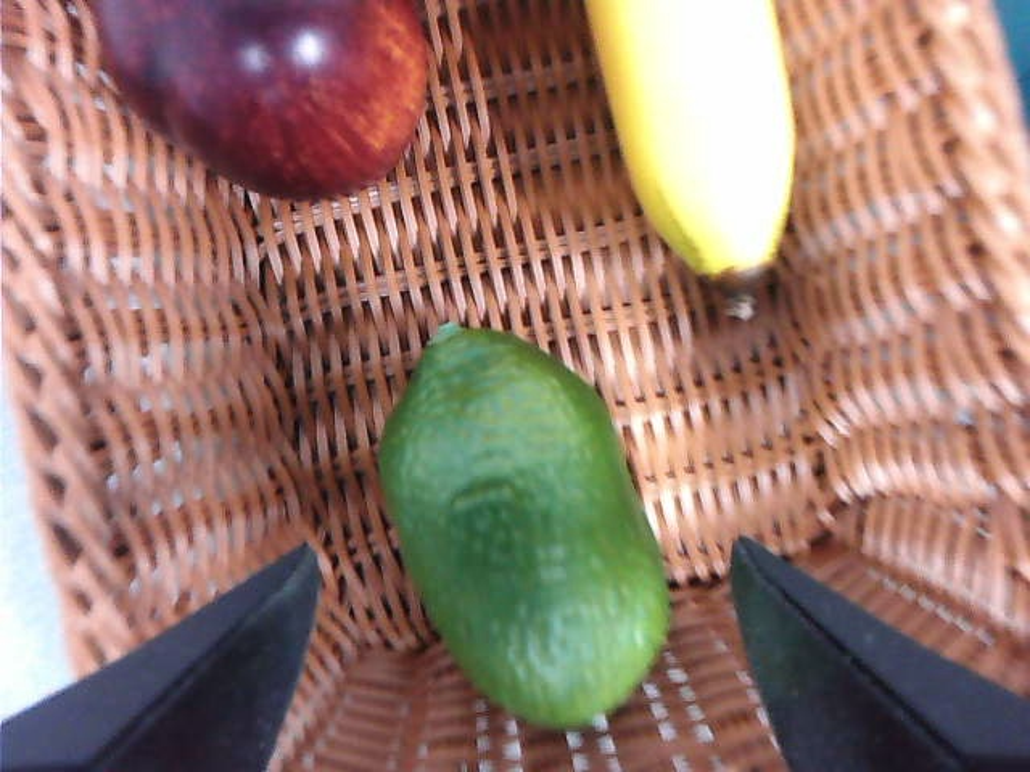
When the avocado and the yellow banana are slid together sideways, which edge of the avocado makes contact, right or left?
right

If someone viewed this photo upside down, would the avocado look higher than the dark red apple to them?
yes

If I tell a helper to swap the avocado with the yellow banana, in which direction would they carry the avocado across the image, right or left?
right

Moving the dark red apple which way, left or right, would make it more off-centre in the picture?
left

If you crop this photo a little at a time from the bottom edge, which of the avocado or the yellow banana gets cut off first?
the avocado

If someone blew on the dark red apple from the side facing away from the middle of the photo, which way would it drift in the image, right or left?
right

